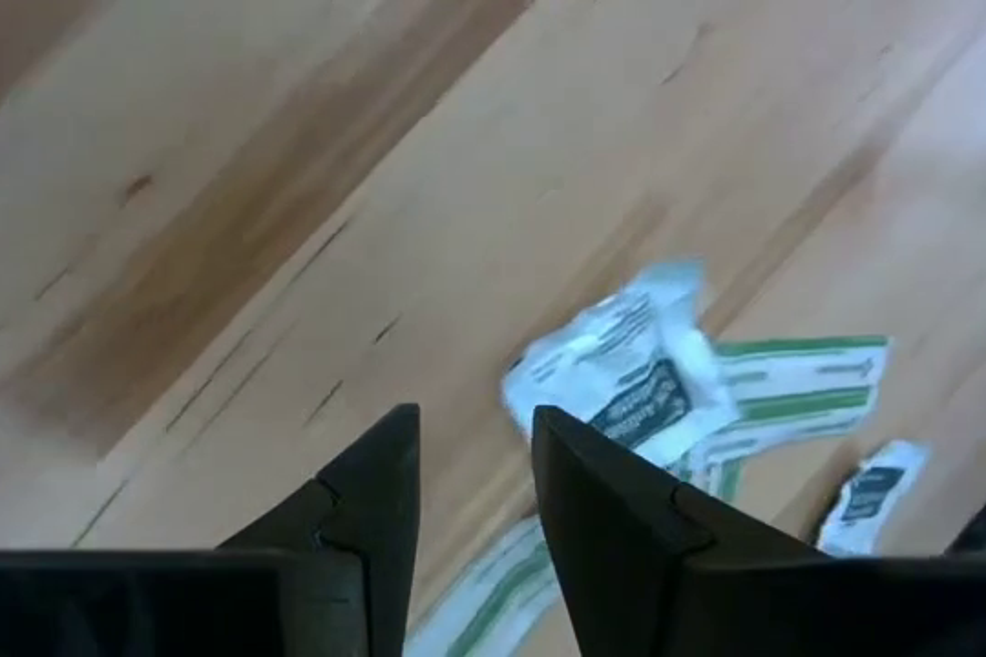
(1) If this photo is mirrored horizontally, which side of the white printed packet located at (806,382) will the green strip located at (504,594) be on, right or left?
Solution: right
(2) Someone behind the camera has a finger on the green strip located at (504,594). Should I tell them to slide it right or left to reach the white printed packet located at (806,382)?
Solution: right
